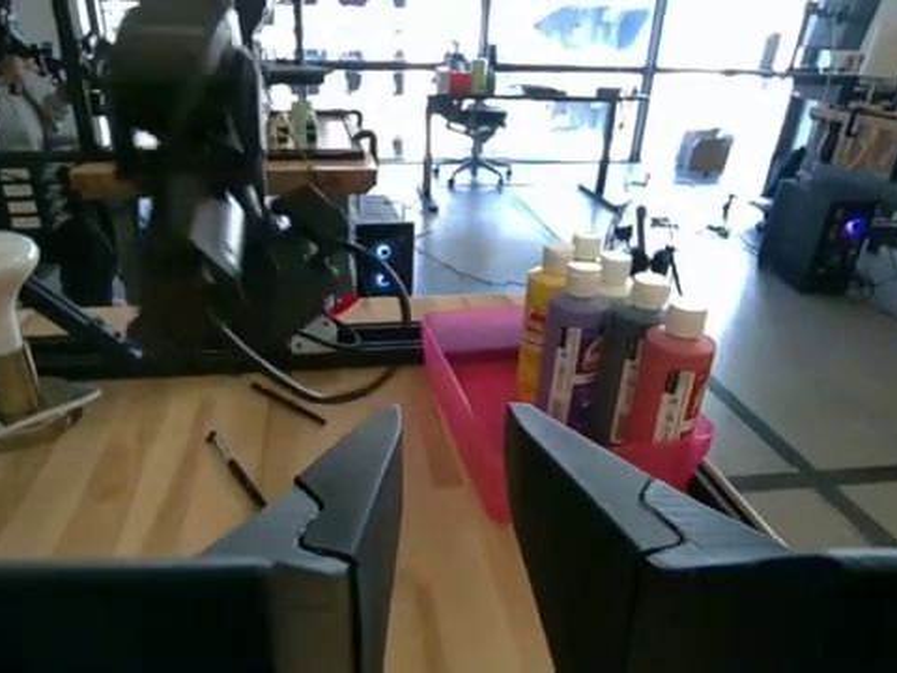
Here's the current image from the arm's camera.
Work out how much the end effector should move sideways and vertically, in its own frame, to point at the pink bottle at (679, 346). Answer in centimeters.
18.3 centimeters right, 10.7 centimeters down.
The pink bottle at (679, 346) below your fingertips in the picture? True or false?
False.
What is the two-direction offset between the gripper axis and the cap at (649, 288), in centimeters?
17.7 centimeters right, 8.0 centimeters down.
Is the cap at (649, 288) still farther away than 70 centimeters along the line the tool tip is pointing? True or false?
False.
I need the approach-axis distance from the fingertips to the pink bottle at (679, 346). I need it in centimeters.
30.7 centimeters.
